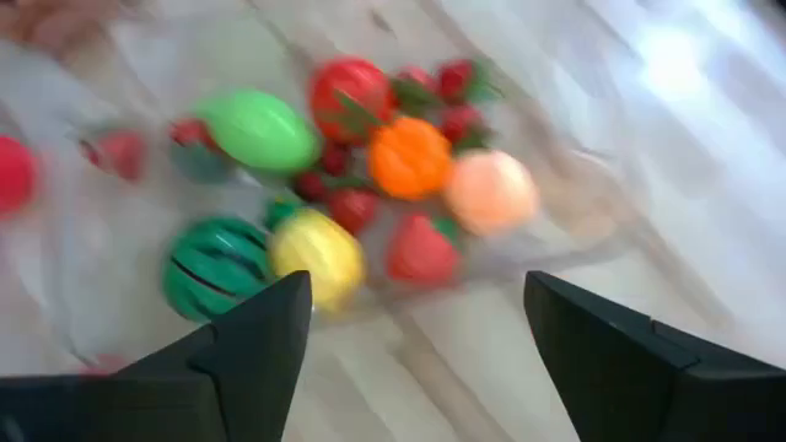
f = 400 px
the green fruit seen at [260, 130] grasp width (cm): 6.4
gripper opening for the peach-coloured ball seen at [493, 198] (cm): 5.0
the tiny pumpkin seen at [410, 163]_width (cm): 5.1
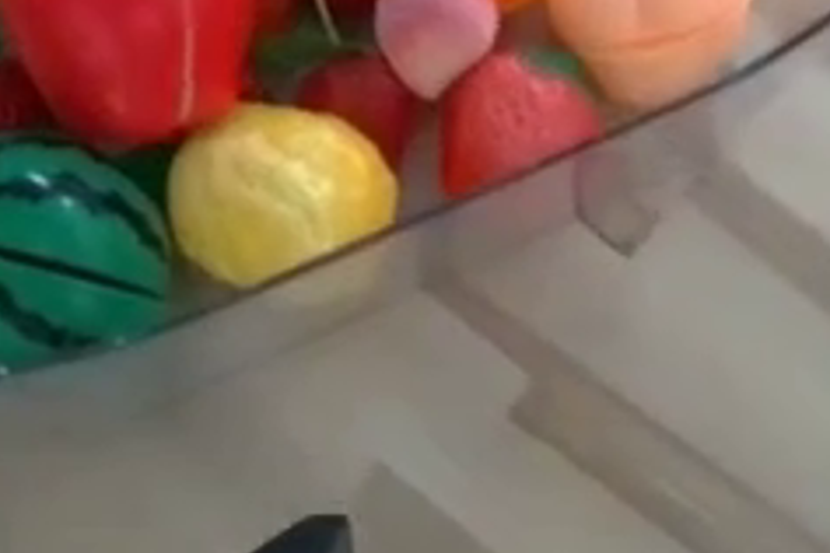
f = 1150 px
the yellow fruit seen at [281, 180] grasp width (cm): 5.1
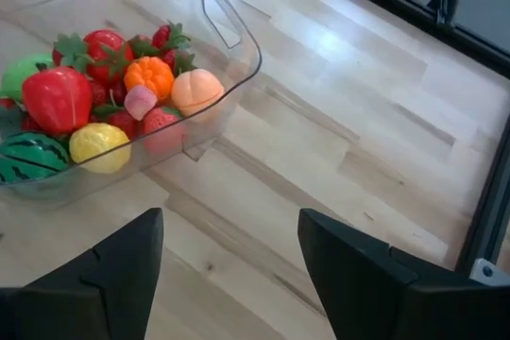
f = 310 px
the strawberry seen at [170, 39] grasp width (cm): 3.5
